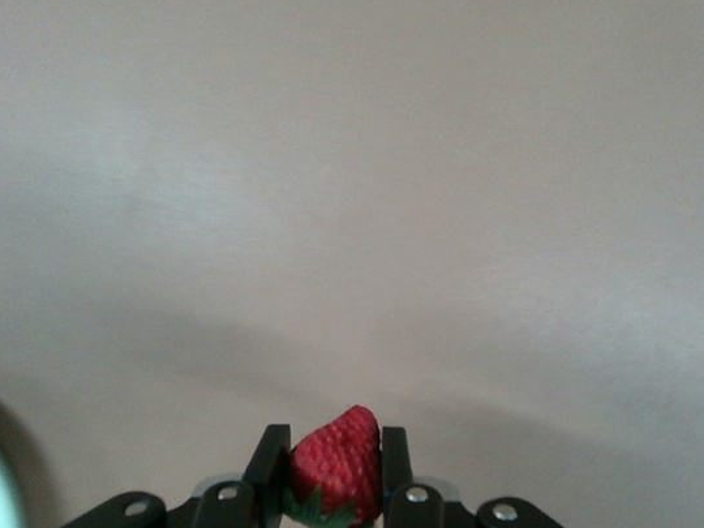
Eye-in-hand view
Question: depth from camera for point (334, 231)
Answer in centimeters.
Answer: 27.7 cm

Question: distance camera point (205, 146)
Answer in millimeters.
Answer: 283 mm

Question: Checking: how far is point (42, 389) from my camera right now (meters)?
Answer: 0.286 m

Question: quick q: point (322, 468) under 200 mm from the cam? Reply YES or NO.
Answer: YES

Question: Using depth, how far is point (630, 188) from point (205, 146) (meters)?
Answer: 0.231 m

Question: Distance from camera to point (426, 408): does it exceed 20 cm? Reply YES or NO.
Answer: YES

